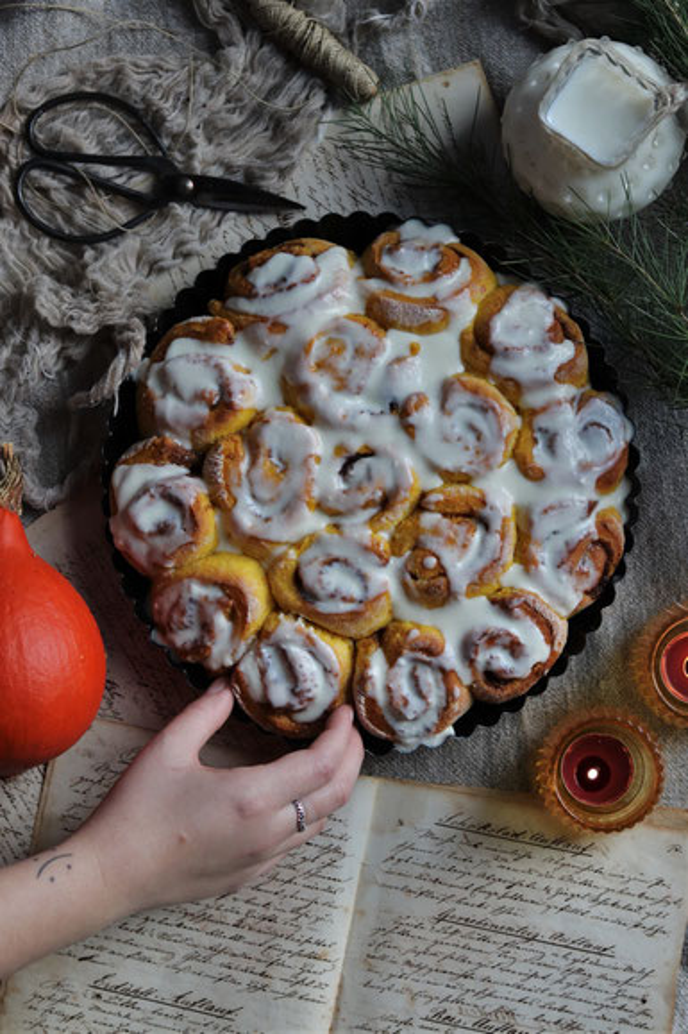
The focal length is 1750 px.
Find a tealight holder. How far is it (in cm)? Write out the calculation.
Pixel: (599, 771)
Opposite edges: (536, 770), (663, 773)
Span in pixels = √((663 − 536)² + (773 − 770)²) = 127 px
Real span ≈ 6.6 cm
Distance = focal length × real span / span in pixels = 1750 × 6.6 / 127 = 90.9 cm
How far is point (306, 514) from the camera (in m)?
0.864
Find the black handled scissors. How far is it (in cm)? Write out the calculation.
Pixel: (143, 163)
Opposite edges: (29, 160), (301, 206)
Span in pixels = √((301 − 29)² + (206 − 160)²) = 276 px
Real span ≈ 14.7 cm
Distance = focal length × real span / span in pixels = 1750 × 14.7 / 276 = 93.2 cm
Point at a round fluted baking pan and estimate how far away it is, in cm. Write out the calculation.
Pixel: (354, 238)
Opposite edges: (177, 303), (601, 614)
Span in pixels = √((601 − 177)² + (614 − 303)²) = 526 px
Real span ≈ 27.2 cm
Distance = focal length × real span / span in pixels = 1750 × 27.2 / 526 = 90.5 cm
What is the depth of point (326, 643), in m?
0.864
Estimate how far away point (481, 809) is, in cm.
93.4
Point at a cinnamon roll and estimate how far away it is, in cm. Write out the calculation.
Pixel: (267, 482)
Opposite edges: (254, 555), (277, 408)
Span in pixels = √((277 − 254)² + (555 − 408)²) = 149 px
Real span ≈ 7.4 cm
Distance = focal length × real span / span in pixels = 1750 × 7.4 / 149 = 86.9 cm
